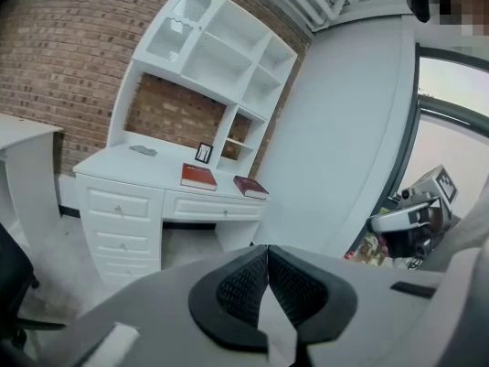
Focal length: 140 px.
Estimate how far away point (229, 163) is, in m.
1.238
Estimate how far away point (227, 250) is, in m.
1.179
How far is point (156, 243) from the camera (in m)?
0.550
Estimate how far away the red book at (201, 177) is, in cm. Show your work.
True span ≈ 16.7 cm
Endpoints: (182, 173), (215, 180)
Span in pixels = √((215 - 182)² + (180 - 173)²) = 34 px
Depth = focal length × true span / span in pixels = 140 × 16.7 / 34 = 68.8 cm
